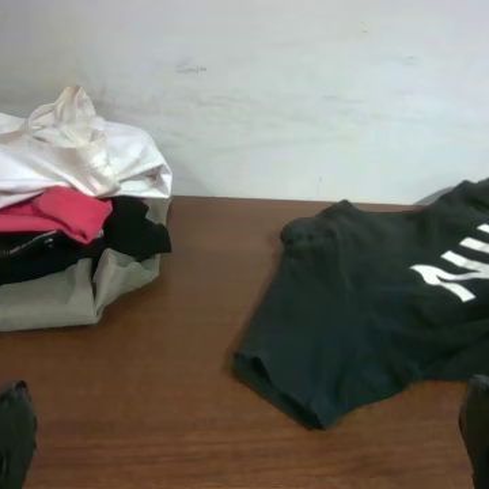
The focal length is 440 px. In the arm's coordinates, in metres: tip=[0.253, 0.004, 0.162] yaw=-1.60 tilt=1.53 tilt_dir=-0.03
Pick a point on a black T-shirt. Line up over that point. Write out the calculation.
Black T-shirt: at (414, 296)
Spot straight below the gripper: below the picture
Error right in the picture ≈ 0.168 m
Error up in the picture ≈ 0.282 m
Picture right, in the arm's axes = (cos(yaw), sin(yaw)) = (cos(-1.60), sin(-1.60)) = (-0.029, -1.000)
Picture up, in the arm's axes = (-sin(yaw), cos(yaw)) = (1.000, -0.029)
Move = error right × picture right + error up × picture up = 0.168 × (-0.029, -1.000) + 0.282 × (1.000, -0.029) = (0.277, -0.176) m
Goal = tip + move = (0.253, 0.004) + (0.277, -0.176) = (0.530, -0.172) m
Distance to move = √(0.277² + (-0.176)²) = 0.328 m
Lined up before the move (within 0.02 m)? 0.328 ≥ 0.02, so no
